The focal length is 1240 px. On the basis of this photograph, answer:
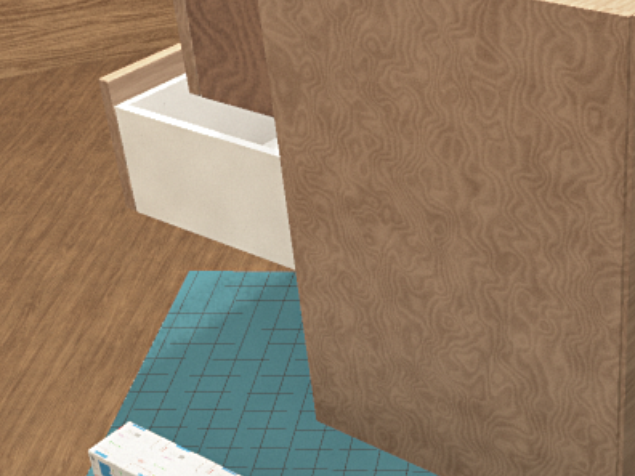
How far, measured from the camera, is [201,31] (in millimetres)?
995

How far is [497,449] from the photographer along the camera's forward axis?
95.4 cm

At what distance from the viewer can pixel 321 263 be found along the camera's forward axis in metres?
1.000

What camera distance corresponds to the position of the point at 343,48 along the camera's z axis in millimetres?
877

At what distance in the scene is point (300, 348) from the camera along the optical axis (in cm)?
120.5

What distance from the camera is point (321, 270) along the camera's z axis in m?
1.003

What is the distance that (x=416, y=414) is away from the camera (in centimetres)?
100.3

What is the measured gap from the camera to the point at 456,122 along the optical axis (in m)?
0.836
